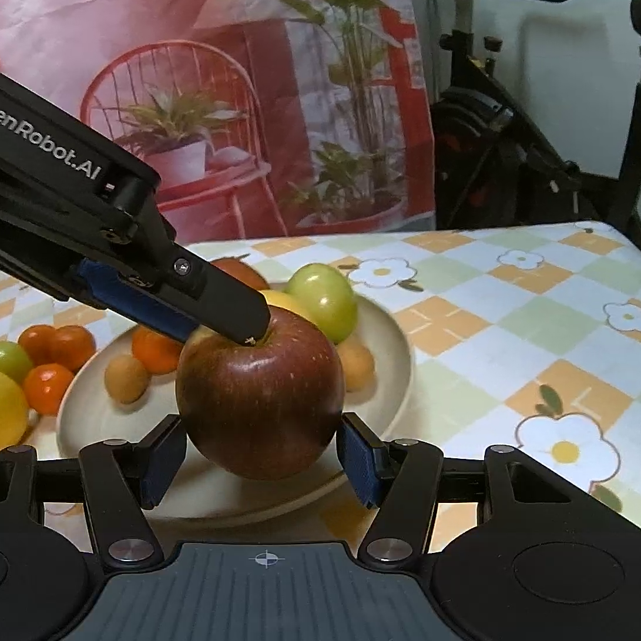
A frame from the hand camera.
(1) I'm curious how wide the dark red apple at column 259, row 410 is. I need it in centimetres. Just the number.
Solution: 5
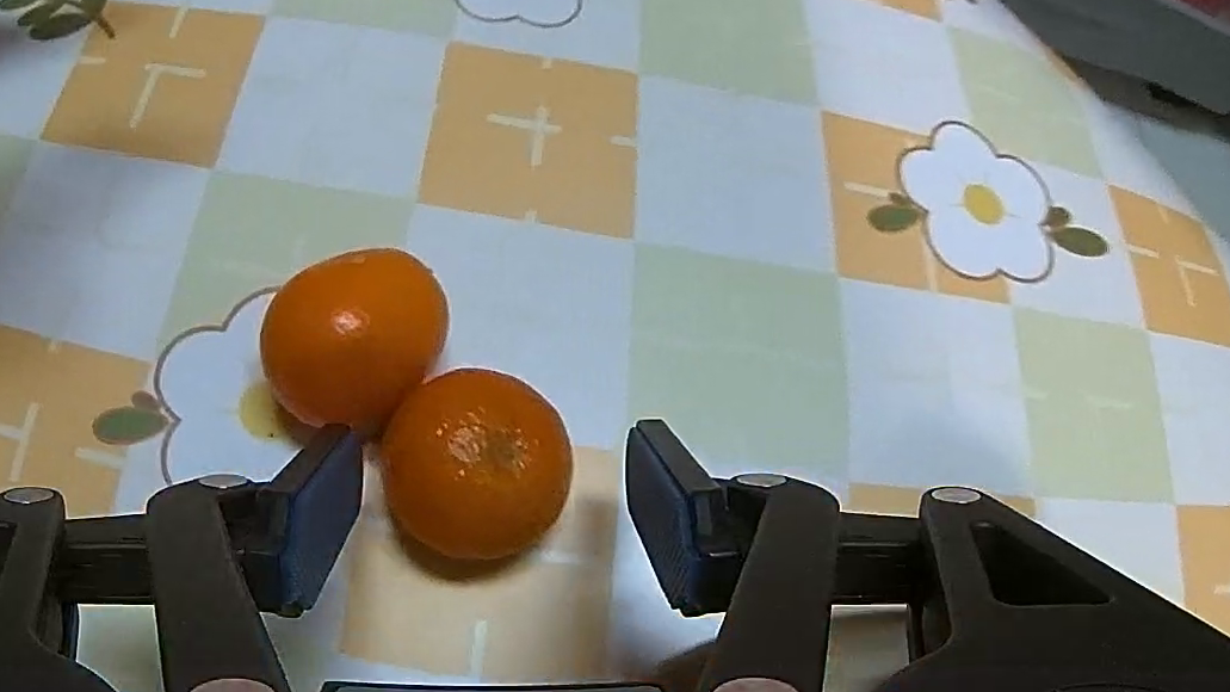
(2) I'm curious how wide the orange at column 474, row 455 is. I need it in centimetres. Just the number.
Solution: 4
